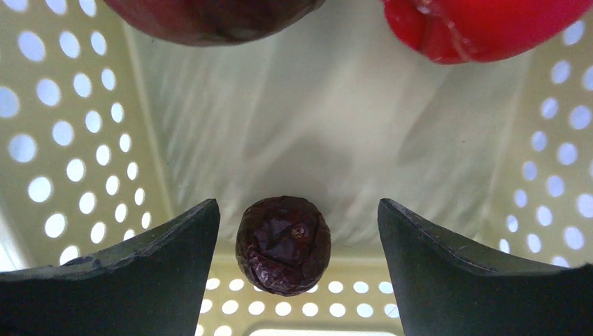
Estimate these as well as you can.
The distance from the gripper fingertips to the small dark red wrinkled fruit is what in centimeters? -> 2.1 cm
